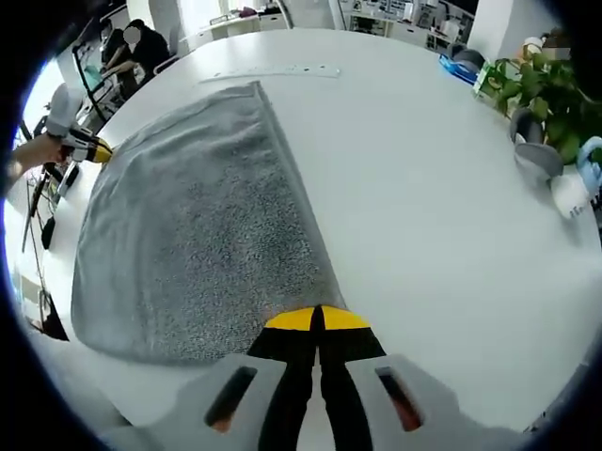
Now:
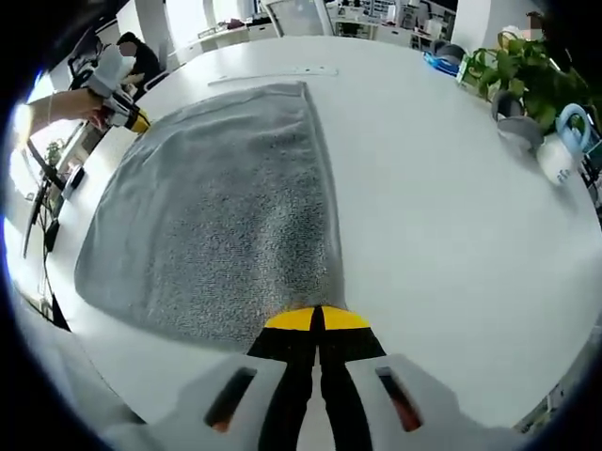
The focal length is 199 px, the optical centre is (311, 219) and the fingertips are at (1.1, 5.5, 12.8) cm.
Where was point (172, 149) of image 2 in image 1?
[136, 174]
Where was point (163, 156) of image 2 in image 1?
[128, 183]
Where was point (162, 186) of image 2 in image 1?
[134, 214]
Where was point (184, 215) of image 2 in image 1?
[161, 240]
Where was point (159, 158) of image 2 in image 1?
[125, 186]
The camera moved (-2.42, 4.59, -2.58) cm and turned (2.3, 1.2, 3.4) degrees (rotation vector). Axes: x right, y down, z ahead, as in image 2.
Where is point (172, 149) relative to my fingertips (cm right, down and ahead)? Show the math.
In image 1: (136, 174)
Lens distortion: too large to triangulate
Estimated depth ~ 19.9 cm
Right of the camera ~ -17.9 cm
Down from the camera ~ -9.0 cm
Offset = (right, down, depth) - fingertips = (-17.9, -9.0, 19.9) - (1.1, 5.5, 12.8) = (-19.0, -14.5, 7.1) cm
Would the fingertips close on that exact spot? no
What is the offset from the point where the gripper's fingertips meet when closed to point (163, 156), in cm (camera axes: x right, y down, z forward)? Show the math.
In image 1: (128, 183)
Lens distortion: too large to triangulate
Estimated depth ~ 19.4 cm
Right of the camera ~ -19.1 cm
Down from the camera ~ -8.2 cm
Offset = (right, down, depth) - fingertips = (-19.1, -8.2, 19.4) - (1.1, 5.5, 12.8) = (-20.2, -13.7, 6.6) cm
Would the fingertips close on that exact spot? no
